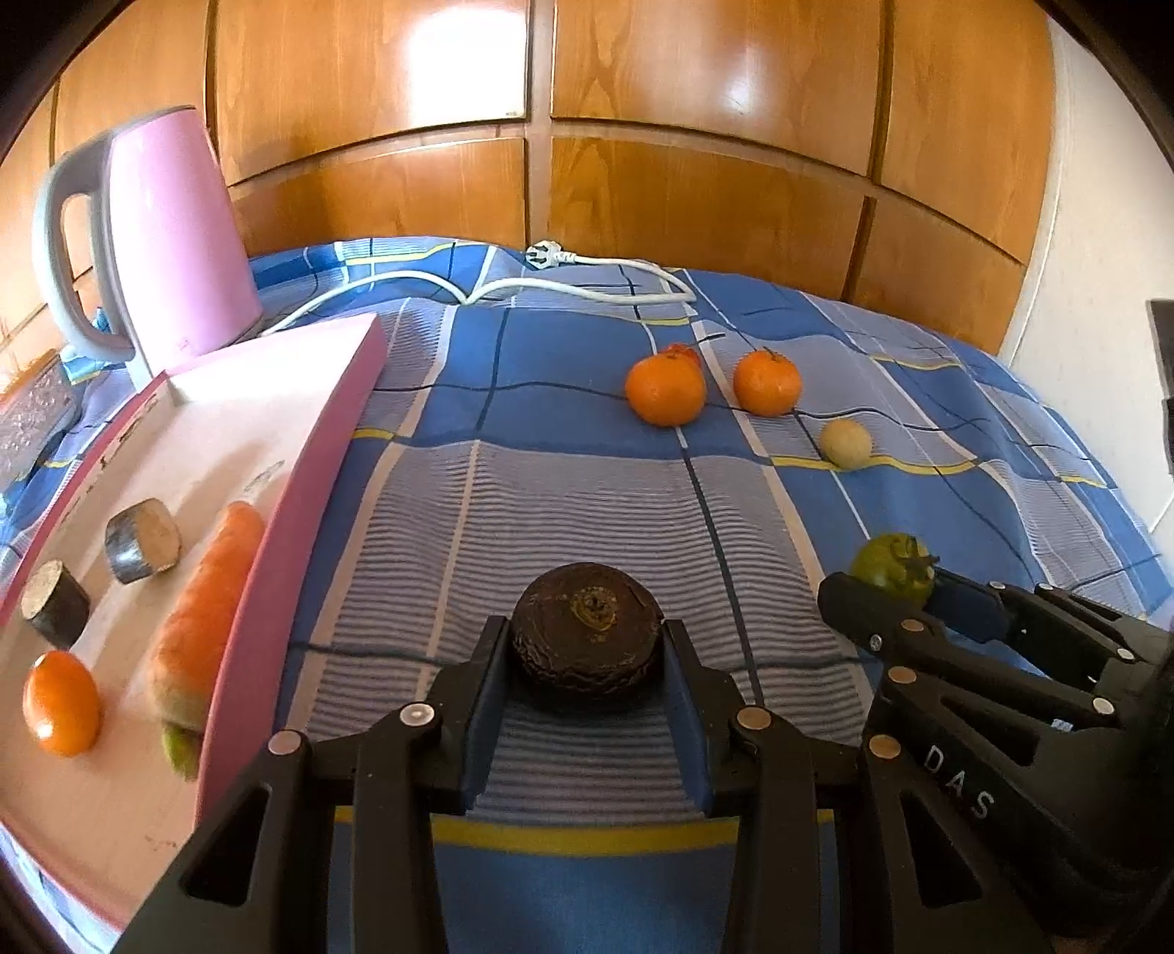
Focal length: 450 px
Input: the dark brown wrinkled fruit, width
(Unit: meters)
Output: approximately 0.037 meters
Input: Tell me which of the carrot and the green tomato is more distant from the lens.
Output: the green tomato
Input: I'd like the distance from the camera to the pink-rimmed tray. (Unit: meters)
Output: approximately 0.126 meters
